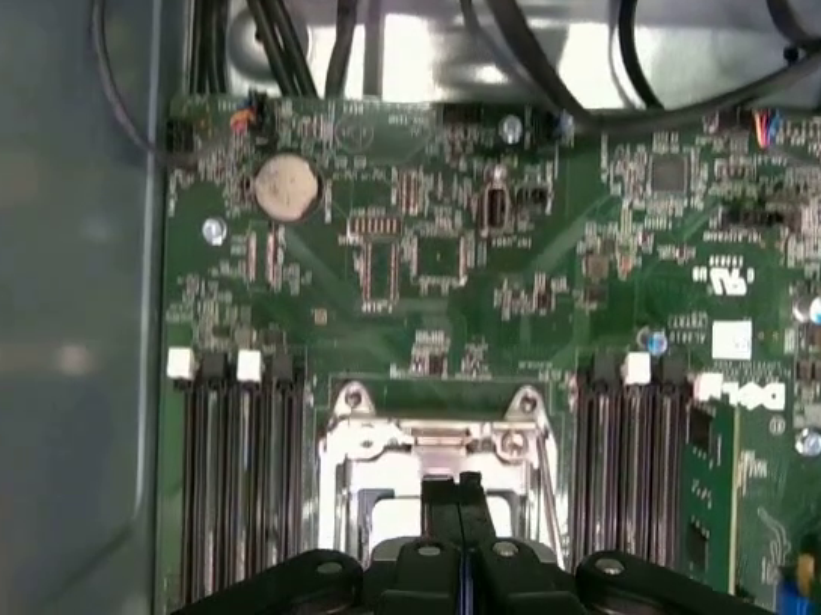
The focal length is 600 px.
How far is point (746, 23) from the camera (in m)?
0.21
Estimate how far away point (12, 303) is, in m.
0.12
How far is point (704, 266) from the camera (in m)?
0.19
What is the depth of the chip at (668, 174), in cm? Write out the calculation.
True span ~ 1.2 cm
Edges: (668, 154), (668, 192)
Span in pixels = 192 - 154 = 38 px
Distance from the camera = focal length * true span / span in pixels = 600 * 1.2 / 38 = 18.9 cm
